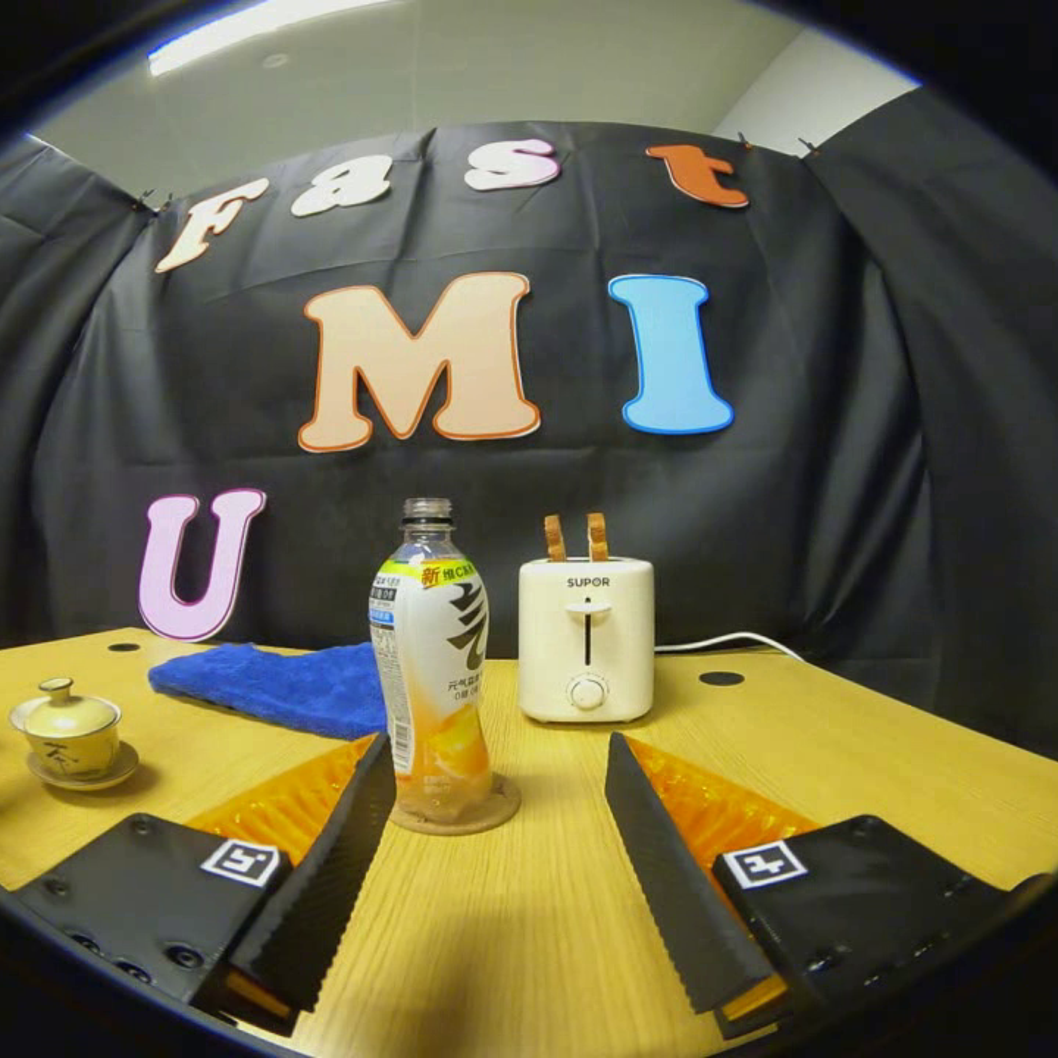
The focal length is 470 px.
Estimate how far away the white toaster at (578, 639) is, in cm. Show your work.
Real span ≈ 13.6 cm
Endpoints: (519, 639), (653, 639)
Apparent span = 653 - 519 = 134 px
Depth = focal length × real span / apparent span = 470 × 13.6 / 134 = 47.7 cm
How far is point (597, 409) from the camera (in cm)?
72.3
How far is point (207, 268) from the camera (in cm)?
72.7
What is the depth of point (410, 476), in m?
0.759
